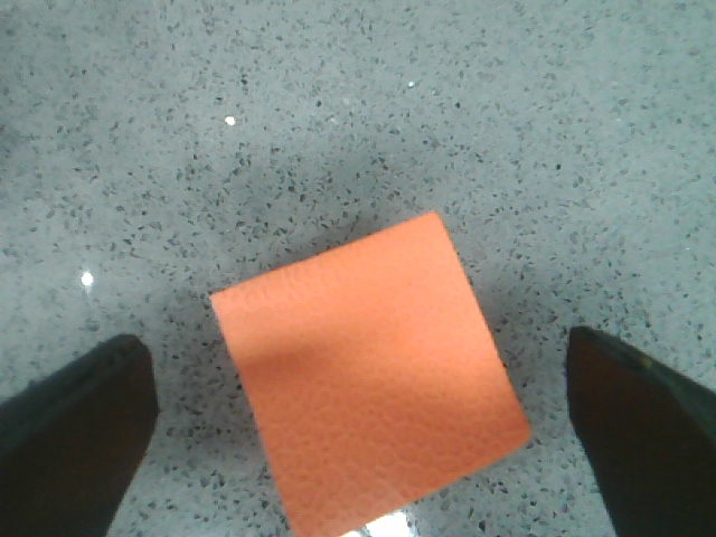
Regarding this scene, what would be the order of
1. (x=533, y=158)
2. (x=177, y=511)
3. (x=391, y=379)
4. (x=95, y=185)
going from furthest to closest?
(x=533, y=158) → (x=95, y=185) → (x=177, y=511) → (x=391, y=379)

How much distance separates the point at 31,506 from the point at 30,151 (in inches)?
6.12

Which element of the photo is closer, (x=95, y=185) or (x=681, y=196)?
(x=95, y=185)

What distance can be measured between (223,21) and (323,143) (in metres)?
0.06

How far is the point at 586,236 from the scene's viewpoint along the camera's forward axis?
0.21 metres

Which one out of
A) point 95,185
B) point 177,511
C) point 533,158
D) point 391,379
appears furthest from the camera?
point 533,158

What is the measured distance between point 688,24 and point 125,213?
24.3 centimetres

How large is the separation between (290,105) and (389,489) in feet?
0.46

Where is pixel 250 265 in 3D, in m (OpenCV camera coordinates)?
(-0.038, 0.008, 0.190)

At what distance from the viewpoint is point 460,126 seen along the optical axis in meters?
0.21

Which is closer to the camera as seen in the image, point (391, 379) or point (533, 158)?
point (391, 379)

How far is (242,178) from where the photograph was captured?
198mm

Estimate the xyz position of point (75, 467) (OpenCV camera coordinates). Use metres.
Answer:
(-0.040, 0.032, 0.079)

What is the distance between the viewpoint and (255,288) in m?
0.13

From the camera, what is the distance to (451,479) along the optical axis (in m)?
0.12

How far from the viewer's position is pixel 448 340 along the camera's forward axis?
12.9 cm

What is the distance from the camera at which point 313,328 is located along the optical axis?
0.414 ft

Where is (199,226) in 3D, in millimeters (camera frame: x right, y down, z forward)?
(-55, -6, 191)

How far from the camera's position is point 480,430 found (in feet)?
0.41

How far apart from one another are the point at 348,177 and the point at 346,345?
9.1cm

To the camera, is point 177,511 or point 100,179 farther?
point 100,179

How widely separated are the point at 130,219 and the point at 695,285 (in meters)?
0.21

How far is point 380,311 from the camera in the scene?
129mm
